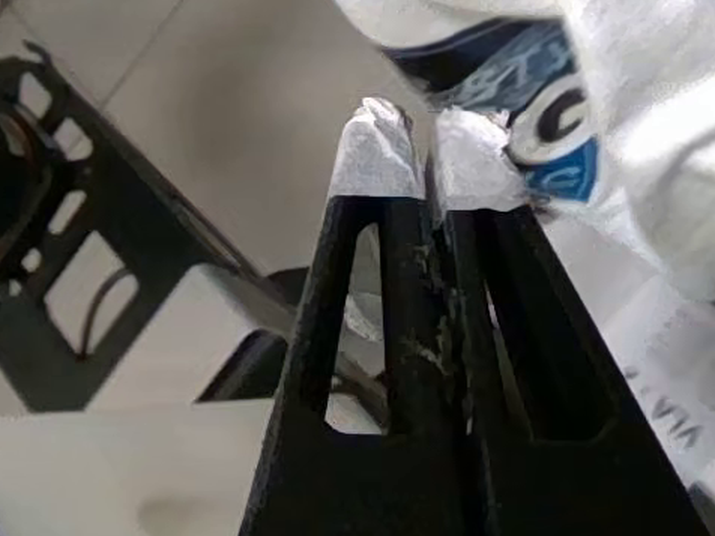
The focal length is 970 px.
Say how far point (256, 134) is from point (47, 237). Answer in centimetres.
Estimated: 50.3 cm.
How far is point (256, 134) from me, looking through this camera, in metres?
1.050 m.
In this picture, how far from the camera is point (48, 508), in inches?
The depth is 11.2 in.
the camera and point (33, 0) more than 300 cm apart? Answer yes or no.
no
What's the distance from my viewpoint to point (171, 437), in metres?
Looks like 0.359 m.
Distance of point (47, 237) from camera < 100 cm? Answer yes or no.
yes
